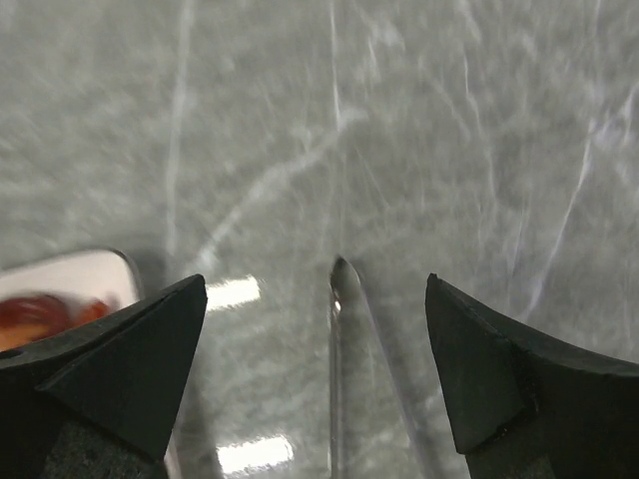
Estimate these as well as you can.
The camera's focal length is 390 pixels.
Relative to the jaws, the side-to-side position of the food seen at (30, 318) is 17.8 centimeters left.
